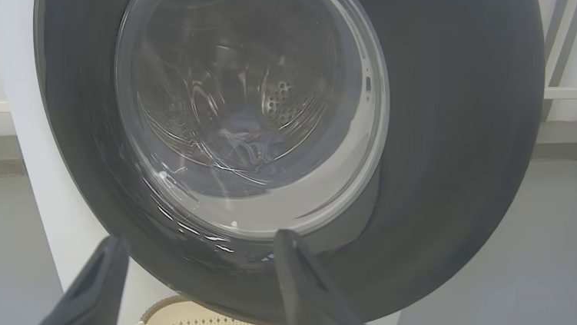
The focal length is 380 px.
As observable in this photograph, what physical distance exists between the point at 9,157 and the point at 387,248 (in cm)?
109.6

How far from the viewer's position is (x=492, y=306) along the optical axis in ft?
2.499

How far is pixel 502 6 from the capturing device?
0.827 feet

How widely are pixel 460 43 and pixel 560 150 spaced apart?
1341mm

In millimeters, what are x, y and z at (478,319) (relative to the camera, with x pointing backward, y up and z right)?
(-724, -277, 328)

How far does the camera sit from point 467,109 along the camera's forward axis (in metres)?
0.288

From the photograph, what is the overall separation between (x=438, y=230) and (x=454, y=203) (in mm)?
27

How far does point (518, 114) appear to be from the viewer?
26.8 centimetres

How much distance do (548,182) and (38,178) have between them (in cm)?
135.4

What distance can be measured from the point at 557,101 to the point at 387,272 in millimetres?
1404

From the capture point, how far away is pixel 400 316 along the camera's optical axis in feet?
2.325

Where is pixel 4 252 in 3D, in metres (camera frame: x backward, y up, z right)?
(-0.725, -0.201, -0.627)

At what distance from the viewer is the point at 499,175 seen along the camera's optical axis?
284 mm

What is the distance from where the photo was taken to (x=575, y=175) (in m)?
1.314

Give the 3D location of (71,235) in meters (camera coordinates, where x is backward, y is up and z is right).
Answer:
(-0.470, -0.102, -0.297)

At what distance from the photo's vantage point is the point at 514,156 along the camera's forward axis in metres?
0.277

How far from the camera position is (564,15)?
1309mm
